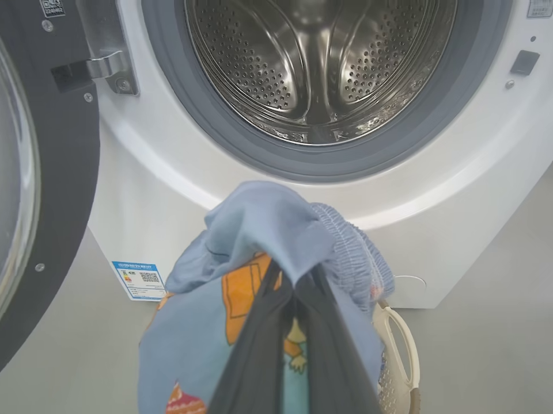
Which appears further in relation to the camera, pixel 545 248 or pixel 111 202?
pixel 545 248

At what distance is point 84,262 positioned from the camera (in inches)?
23.79

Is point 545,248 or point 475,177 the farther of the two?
point 545,248

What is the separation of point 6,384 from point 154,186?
400 mm

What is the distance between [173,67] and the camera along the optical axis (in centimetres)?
26.9

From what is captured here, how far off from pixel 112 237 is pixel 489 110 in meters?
0.49

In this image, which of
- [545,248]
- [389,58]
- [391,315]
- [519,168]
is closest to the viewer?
[519,168]

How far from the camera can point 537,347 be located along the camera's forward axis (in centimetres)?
49.0

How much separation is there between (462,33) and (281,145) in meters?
0.22

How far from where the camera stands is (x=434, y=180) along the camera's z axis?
340 mm

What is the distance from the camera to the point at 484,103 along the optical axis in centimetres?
27.7

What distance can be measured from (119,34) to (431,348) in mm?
624

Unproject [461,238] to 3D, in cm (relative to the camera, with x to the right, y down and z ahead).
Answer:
(27.3, 4.8, 39.9)

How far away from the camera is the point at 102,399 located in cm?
43.3

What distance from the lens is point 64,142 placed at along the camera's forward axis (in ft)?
0.73

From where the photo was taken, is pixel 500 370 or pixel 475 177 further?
pixel 500 370

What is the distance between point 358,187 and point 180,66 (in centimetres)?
23.9

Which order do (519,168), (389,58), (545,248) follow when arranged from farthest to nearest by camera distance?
(545,248), (389,58), (519,168)

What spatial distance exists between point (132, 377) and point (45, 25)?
466 millimetres

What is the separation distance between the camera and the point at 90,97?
0.771 feet

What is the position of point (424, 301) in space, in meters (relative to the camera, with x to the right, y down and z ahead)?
(0.284, 0.183, 0.527)

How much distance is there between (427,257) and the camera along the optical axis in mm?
430

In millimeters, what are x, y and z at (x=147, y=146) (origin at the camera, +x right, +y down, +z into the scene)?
(-139, -65, 320)
